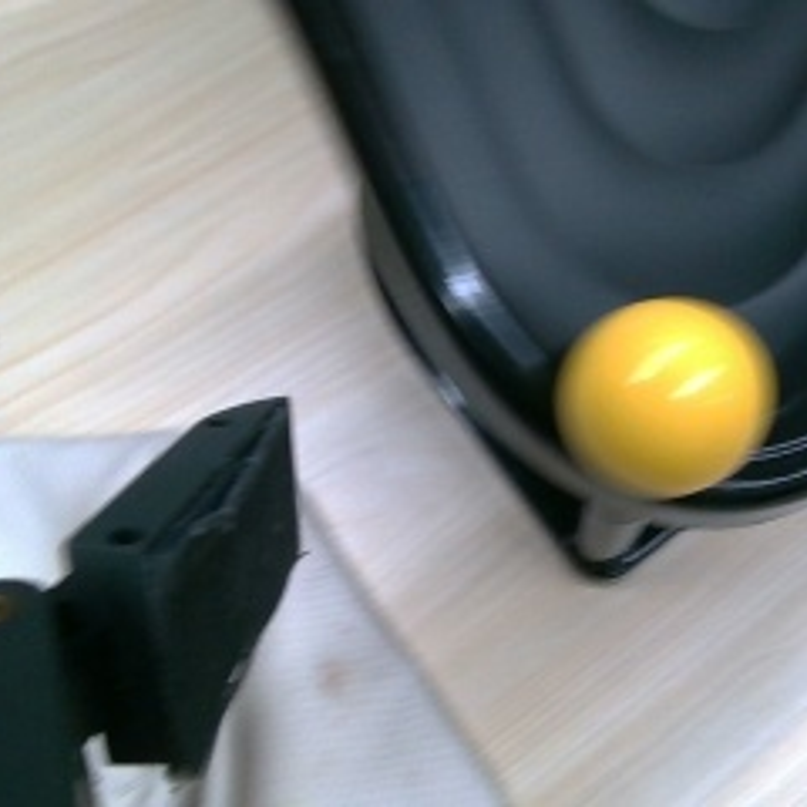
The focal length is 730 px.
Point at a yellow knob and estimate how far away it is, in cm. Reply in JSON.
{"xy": [667, 398], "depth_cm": 12.0}
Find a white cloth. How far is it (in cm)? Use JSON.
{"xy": [348, 690], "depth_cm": 22.9}
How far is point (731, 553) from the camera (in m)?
0.241
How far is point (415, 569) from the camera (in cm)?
24.3
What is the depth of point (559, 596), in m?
0.238
